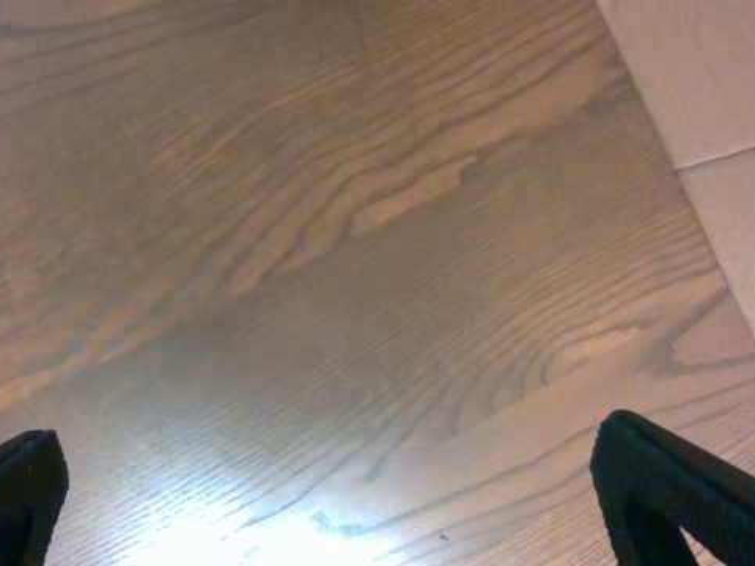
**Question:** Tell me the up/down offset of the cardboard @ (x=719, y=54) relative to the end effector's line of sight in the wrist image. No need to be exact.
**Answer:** up by 69 mm

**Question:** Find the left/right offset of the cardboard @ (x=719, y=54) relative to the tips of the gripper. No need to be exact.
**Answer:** right by 295 mm

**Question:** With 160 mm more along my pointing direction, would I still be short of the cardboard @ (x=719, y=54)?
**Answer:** yep

